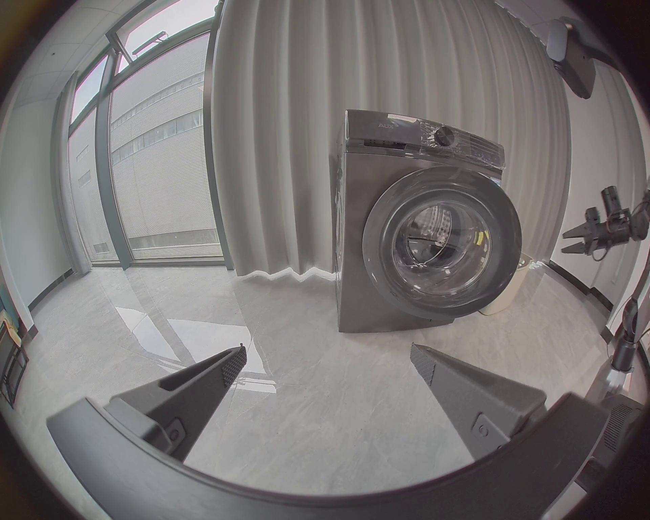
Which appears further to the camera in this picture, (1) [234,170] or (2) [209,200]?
(2) [209,200]

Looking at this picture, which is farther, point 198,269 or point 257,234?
point 198,269

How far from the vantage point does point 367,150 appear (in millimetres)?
426

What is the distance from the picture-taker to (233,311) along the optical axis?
891 millimetres

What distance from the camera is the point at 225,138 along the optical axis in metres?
0.796

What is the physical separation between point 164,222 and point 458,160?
78.69 inches

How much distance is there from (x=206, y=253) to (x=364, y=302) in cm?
144.9

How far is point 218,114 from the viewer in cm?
70.7

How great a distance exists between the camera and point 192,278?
118.1 centimetres

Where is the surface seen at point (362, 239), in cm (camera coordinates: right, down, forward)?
(12.1, -6.2, 55.1)

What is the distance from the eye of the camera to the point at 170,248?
4.401 ft

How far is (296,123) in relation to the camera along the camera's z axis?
788mm

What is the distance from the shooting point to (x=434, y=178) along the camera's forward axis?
457 millimetres

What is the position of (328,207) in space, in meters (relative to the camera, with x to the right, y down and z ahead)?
(0.025, -0.298, 0.989)

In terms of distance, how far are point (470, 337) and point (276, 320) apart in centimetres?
99.1

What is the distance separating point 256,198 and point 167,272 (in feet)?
3.837

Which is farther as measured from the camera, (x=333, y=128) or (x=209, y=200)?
(x=209, y=200)
